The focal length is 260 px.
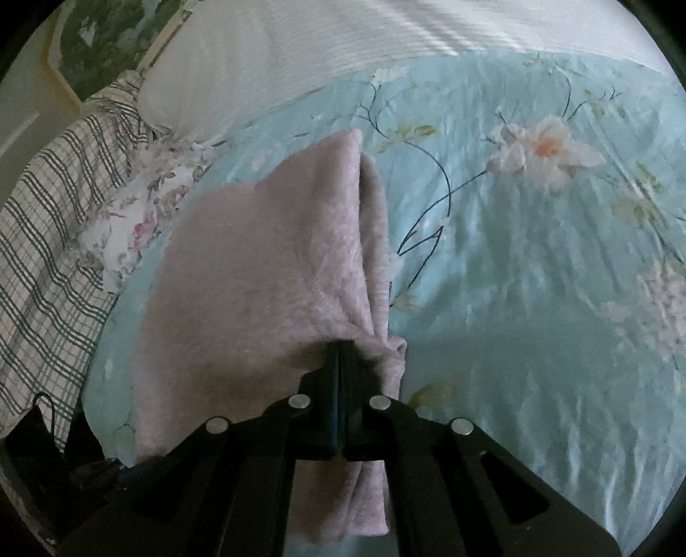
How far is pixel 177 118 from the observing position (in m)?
0.489

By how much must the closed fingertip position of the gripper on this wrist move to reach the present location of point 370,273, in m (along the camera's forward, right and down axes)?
(0.015, 0.016, -0.041)

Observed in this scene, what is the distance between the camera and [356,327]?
124 mm

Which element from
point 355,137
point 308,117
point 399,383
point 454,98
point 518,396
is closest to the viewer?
point 518,396

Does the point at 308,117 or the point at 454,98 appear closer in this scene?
the point at 454,98

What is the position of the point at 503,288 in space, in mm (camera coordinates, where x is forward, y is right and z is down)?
(116, 84, 3)

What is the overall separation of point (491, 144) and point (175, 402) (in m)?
0.313

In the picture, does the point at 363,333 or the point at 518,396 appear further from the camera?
the point at 363,333

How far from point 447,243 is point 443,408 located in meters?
0.099

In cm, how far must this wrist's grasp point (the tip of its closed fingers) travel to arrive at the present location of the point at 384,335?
2.4

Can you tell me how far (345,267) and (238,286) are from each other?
2.79 inches

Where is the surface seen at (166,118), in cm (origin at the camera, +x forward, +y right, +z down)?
(49.0, -46.0, -43.8)

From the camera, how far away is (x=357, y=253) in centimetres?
13.8

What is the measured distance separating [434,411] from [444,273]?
0.077m

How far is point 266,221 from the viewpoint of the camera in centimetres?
18.4

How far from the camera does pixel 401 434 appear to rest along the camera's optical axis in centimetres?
6.6

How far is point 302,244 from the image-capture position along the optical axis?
148mm

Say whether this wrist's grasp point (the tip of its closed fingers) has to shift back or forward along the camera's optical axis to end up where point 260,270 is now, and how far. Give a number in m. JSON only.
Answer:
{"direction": "forward", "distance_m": 0.027}

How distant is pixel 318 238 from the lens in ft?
0.465

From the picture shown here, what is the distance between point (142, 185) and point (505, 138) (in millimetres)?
707

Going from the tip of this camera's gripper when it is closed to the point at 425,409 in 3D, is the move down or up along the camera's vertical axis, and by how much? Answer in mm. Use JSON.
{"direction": "down", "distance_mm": 22}

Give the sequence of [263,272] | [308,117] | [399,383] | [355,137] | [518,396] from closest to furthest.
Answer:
[518,396] < [399,383] < [263,272] < [355,137] < [308,117]

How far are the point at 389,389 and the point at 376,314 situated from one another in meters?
0.040

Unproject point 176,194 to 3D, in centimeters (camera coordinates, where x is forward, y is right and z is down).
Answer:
(50.6, -37.7, -20.4)

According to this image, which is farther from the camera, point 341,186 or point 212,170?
point 212,170

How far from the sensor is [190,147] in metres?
0.555

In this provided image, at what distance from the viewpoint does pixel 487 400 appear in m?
0.090
